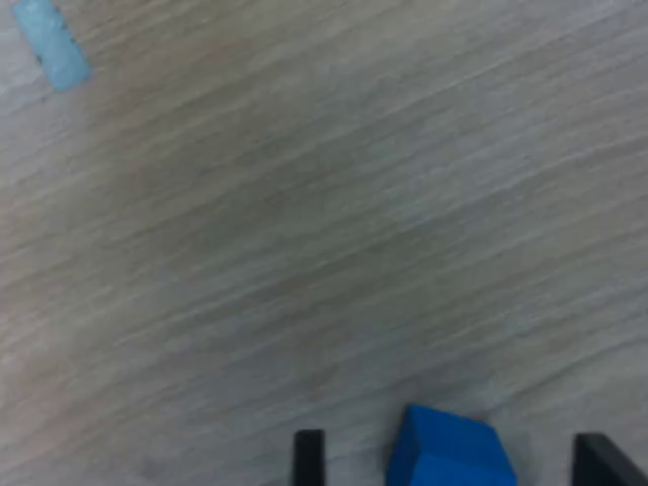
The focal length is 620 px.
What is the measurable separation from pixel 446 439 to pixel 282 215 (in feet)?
0.238

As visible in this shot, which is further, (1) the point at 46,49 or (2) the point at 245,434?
(2) the point at 245,434

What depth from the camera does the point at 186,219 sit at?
16.6 cm

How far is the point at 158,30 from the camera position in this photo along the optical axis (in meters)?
0.156

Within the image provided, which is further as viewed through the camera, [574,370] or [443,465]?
[574,370]

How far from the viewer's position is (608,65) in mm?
156

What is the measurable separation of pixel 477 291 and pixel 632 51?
0.234 ft

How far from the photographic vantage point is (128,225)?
167 mm

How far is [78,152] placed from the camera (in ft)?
0.535

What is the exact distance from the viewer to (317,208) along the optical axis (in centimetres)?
16.5

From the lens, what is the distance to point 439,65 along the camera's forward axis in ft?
0.514

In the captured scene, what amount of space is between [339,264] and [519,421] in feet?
0.225

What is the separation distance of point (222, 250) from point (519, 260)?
80mm

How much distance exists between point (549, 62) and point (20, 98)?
0.440 ft

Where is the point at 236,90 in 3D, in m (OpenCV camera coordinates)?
(-0.022, -0.040, 0.159)

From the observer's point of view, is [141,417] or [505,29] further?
[141,417]

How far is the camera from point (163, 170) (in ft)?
0.536

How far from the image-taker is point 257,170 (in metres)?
0.163

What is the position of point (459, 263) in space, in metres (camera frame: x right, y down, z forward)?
(0.037, 0.005, 0.167)

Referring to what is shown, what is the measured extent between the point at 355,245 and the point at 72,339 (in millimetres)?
83

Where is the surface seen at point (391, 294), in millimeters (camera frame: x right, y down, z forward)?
(19, 14, 169)
